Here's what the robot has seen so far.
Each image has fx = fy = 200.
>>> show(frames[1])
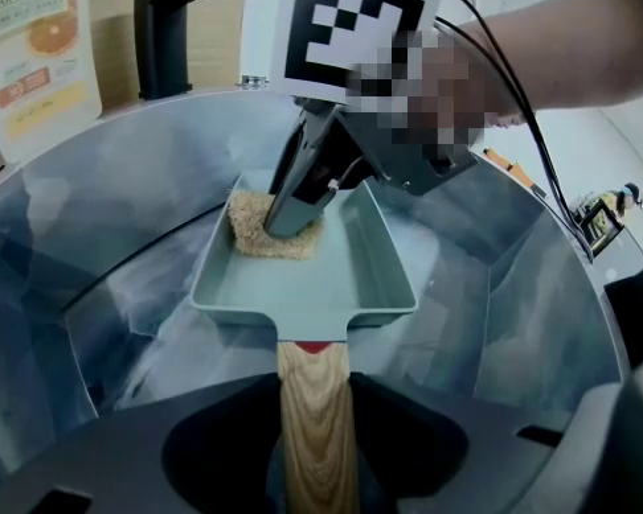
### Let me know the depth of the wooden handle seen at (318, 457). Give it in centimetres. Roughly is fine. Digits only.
6

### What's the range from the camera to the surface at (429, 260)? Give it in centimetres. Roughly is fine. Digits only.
23

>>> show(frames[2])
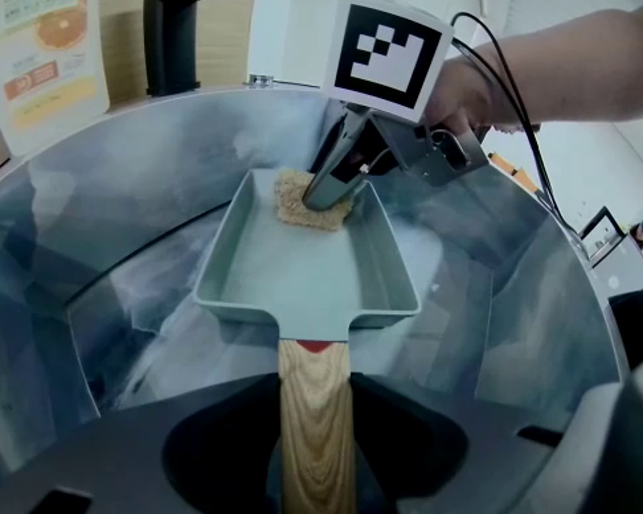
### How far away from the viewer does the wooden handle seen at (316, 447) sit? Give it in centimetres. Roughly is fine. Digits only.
7

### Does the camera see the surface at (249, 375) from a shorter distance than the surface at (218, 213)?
yes

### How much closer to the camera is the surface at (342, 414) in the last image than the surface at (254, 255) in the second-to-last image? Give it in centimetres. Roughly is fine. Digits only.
11

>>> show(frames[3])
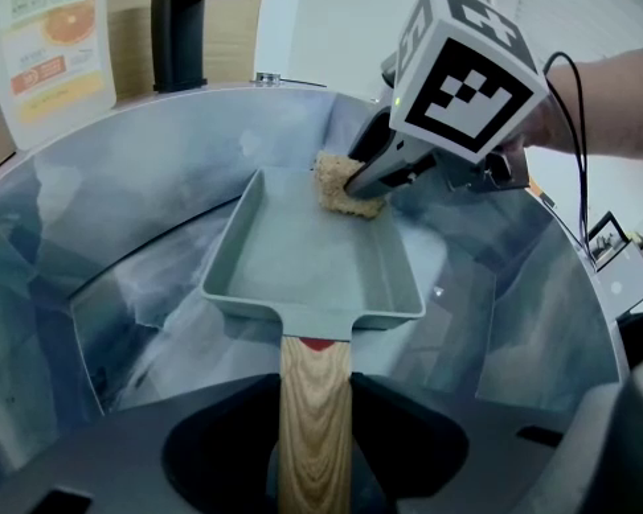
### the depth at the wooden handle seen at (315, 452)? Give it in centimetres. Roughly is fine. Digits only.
6

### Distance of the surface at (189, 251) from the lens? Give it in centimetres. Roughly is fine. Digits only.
18

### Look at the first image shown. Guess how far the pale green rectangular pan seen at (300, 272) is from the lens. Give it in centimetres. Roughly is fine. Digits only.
19

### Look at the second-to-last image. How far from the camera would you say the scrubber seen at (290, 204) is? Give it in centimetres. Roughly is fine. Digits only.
22

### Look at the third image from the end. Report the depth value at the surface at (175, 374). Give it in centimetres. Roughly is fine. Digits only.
11

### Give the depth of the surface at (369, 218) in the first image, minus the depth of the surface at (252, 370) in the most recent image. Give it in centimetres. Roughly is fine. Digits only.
11

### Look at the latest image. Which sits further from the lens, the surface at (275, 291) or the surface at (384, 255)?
surface at (384, 255)

